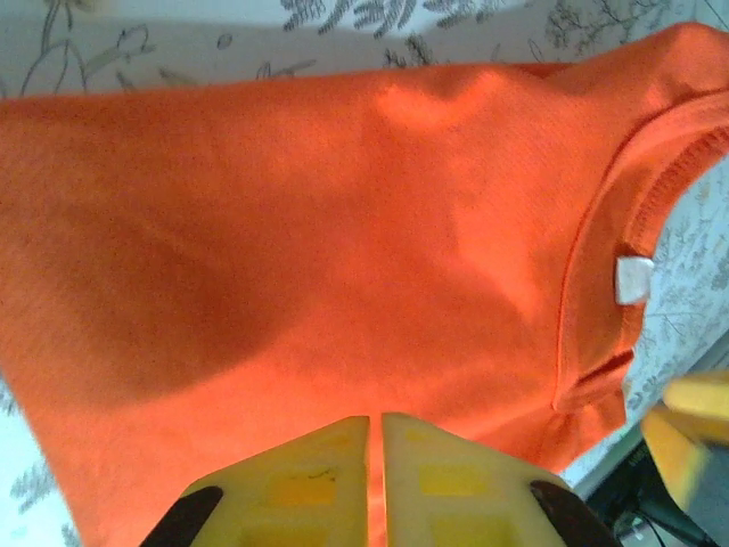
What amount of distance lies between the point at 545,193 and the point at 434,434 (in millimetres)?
108

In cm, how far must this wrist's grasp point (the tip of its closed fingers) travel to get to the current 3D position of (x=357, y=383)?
4.1

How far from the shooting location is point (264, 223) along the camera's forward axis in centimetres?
10.8

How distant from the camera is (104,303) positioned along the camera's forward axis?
89 millimetres

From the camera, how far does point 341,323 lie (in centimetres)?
12.8

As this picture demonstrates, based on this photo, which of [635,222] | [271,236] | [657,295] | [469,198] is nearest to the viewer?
[271,236]

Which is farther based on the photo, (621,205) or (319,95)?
(621,205)

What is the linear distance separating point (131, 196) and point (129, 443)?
0.06 m

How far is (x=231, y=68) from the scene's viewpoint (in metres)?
0.11

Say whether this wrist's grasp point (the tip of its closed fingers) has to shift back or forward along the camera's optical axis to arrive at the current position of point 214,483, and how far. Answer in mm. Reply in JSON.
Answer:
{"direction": "back", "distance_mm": 29}

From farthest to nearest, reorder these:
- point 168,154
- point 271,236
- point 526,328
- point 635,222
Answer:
point 635,222, point 526,328, point 271,236, point 168,154

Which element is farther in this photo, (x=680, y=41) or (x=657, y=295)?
(x=657, y=295)

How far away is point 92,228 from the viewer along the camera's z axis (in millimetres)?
84

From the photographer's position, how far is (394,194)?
0.429 ft

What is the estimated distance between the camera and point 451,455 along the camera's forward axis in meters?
0.07

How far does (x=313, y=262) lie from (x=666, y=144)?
163mm

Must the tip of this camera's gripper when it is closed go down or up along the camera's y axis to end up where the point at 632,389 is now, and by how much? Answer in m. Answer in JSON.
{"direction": "down", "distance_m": 0.058}

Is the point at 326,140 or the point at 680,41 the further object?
the point at 680,41

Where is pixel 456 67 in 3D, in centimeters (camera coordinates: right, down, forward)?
(2.6, -6.2, 13.2)

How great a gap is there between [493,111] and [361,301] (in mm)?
71

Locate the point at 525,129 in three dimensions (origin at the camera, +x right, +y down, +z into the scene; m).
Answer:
(0.050, -0.046, 0.140)

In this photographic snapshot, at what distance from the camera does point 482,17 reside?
0.15 m

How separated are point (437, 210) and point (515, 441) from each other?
13.4 centimetres

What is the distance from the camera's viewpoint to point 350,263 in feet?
0.42

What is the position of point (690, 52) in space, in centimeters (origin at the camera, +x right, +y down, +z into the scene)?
(11.8, -8.1, 16.0)

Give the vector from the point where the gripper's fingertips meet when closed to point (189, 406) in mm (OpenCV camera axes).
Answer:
(-45, -3, 12)
